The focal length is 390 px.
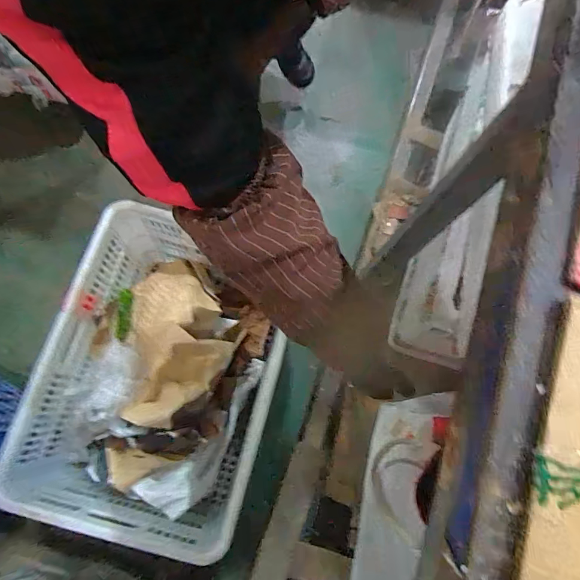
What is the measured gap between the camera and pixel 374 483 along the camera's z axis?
28.26 inches

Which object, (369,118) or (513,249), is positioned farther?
(369,118)

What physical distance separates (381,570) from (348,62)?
1450 millimetres

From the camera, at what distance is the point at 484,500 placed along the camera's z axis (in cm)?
20.6

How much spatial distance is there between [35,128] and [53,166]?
0.136 metres

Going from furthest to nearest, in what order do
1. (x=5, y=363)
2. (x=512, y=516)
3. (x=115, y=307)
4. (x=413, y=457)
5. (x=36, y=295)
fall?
(x=36, y=295)
(x=5, y=363)
(x=115, y=307)
(x=413, y=457)
(x=512, y=516)

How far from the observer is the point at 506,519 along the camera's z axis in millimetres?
202

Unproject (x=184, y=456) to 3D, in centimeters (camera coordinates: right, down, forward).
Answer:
(-21.1, 33.1, 74.9)

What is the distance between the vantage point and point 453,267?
2.002 feet

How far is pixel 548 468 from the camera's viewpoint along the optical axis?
203 millimetres

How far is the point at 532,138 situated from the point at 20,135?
1.392 metres

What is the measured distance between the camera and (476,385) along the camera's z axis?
10.01 inches

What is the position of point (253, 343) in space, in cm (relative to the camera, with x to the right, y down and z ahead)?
(-8.5, 12.6, 88.9)

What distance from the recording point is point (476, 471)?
0.216m

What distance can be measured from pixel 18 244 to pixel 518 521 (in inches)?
62.03

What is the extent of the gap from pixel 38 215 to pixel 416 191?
115.4cm

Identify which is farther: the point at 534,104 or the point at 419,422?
the point at 419,422

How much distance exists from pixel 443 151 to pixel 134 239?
2.382 feet

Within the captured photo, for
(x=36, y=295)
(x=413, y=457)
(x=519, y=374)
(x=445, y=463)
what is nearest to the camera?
(x=519, y=374)

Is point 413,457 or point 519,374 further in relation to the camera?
point 413,457

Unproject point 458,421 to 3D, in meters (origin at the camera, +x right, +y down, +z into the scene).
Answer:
(0.110, 0.087, 0.255)

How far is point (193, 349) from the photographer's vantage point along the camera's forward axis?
2.702 feet

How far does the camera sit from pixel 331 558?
0.749 m
